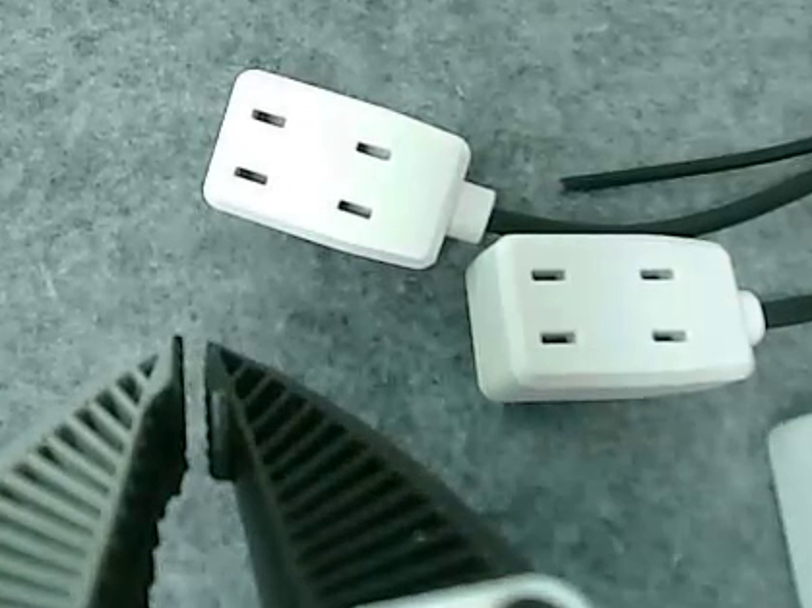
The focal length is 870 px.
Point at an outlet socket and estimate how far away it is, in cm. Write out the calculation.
Pixel: (334, 169)
Edge pixels: (217, 134), (489, 219)
Size in pixels = √((489 - 217)² + (219 - 134)²) = 285 px
Actual size ≈ 5.7 cm
Distance = focal length · actual size / size in pixels = 870 · 5.7 / 285 = 17.4 cm
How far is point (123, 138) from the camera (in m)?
0.202
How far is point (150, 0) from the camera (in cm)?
21.7
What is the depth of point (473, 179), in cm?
19.7
